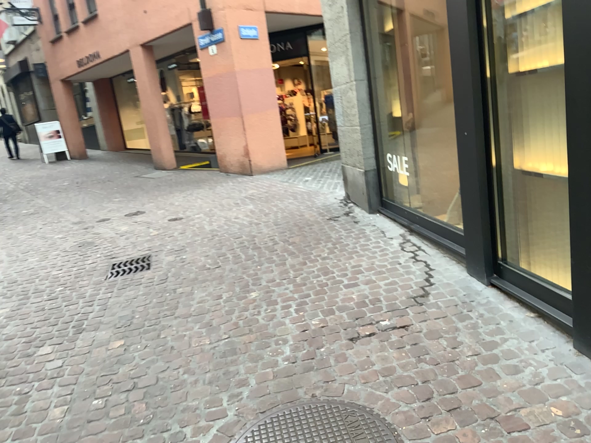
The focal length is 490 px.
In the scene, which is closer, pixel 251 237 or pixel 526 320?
pixel 526 320

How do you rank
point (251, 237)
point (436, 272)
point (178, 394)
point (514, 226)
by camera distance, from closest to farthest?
1. point (178, 394)
2. point (514, 226)
3. point (436, 272)
4. point (251, 237)

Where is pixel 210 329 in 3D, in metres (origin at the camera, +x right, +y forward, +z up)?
(-0.50, 3.07, -0.67)

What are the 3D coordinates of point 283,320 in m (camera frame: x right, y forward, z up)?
(-0.04, 3.04, -0.61)

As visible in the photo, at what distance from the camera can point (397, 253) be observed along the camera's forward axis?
12.7ft

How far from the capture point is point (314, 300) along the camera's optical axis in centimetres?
326

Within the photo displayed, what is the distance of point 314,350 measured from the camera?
2654 millimetres

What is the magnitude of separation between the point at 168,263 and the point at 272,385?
7.75ft

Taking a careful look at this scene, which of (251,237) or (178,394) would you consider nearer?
(178,394)

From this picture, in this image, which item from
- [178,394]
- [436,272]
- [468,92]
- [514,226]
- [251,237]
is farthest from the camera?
[251,237]

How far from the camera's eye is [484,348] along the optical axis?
241cm

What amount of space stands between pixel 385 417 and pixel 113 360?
1662 millimetres

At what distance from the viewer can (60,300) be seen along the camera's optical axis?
13.0 feet

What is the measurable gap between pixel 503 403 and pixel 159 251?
3.64 metres

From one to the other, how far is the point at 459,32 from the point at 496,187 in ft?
3.08

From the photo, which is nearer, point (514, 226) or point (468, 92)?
point (468, 92)

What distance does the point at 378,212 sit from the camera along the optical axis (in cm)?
497

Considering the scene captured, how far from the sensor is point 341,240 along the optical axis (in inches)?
173

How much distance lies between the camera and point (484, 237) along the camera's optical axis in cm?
301

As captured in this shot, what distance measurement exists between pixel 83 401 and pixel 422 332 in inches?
71.2

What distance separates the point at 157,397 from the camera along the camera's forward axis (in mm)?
2480

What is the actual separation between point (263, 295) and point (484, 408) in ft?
5.79

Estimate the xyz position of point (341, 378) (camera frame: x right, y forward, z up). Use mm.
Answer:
(247, 2381, -755)
